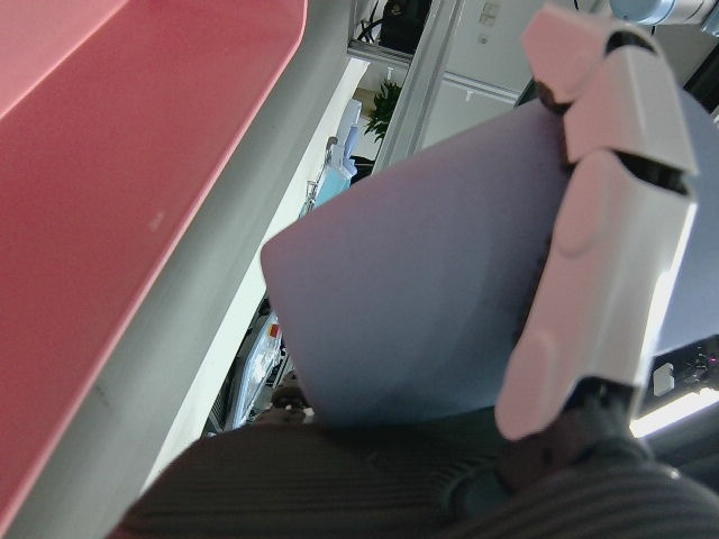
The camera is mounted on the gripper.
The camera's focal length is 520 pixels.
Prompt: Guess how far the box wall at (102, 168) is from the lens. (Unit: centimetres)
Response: 24.8

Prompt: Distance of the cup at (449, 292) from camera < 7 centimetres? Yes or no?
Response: no

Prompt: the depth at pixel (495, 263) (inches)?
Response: 4.1

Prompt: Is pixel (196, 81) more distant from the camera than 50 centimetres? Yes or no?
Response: no

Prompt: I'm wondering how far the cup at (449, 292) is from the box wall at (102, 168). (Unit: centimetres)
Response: 20.9

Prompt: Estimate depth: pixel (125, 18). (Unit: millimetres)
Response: 299

